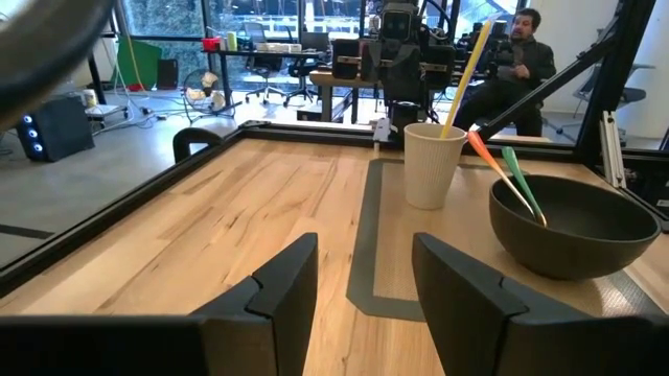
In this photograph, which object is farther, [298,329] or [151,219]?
[151,219]

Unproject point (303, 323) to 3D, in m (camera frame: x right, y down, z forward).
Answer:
(-0.008, 0.032, 0.083)

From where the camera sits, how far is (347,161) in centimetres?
66.0

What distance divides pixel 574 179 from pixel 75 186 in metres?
3.065

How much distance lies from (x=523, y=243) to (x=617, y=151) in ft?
1.423

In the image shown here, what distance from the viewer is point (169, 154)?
10.423 ft

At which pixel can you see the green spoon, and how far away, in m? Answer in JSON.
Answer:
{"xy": [520, 178], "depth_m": 0.402}

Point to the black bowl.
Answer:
[580, 235]

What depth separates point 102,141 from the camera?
3484 millimetres

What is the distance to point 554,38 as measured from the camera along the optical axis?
3382mm

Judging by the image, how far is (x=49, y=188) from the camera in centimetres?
249.3

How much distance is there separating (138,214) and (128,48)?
457.6 cm

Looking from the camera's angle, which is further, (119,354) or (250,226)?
(250,226)

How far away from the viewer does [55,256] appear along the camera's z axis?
1.204ft

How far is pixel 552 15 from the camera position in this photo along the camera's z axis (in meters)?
3.325

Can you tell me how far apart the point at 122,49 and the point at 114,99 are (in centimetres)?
70.7

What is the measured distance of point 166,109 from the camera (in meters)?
4.323

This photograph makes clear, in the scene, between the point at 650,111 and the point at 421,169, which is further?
the point at 650,111

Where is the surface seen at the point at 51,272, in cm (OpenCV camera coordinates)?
(-29.8, 8.5, 35.0)

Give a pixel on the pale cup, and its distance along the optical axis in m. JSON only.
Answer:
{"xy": [431, 168], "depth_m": 0.454}
